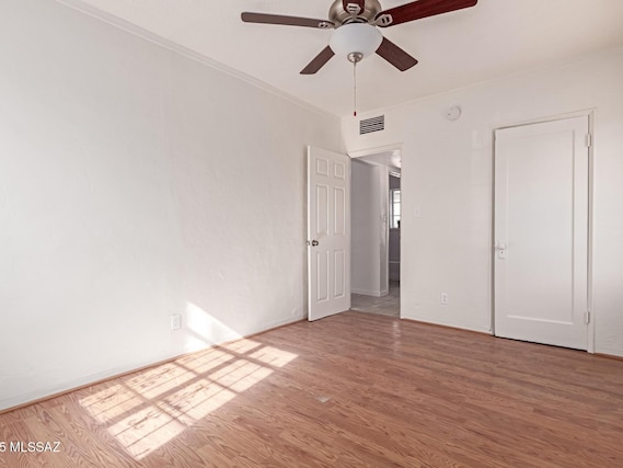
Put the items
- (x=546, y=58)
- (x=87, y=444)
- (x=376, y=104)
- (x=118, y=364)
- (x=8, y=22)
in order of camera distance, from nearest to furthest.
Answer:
(x=87, y=444), (x=8, y=22), (x=118, y=364), (x=546, y=58), (x=376, y=104)

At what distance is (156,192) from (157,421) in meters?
1.67

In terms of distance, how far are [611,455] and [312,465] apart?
4.80 ft

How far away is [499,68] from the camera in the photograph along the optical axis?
126 inches

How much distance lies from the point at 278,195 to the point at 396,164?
308 centimetres

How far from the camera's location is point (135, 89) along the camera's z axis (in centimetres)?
262

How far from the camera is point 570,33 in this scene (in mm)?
2603

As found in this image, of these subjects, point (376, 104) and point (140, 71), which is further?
point (376, 104)

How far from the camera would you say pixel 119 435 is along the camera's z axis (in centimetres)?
181

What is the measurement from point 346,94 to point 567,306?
123 inches

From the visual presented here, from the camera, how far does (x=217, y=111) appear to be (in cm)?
318

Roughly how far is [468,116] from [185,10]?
291 cm

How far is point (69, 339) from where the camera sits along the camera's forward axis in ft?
7.52

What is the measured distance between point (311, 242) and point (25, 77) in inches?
112

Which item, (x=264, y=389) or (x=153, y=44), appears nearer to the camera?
(x=264, y=389)

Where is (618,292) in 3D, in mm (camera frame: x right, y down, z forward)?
(2660, 503, 2843)

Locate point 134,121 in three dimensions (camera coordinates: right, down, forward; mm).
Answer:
(-1379, -878, 2607)

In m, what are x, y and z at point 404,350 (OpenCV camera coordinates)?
(0.86, 1.08, 3.07)

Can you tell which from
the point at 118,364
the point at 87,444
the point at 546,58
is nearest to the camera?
the point at 87,444

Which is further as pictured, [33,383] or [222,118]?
[222,118]

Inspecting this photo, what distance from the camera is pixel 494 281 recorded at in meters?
3.47

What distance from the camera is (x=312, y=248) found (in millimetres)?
4071

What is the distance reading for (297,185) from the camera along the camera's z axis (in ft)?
13.3
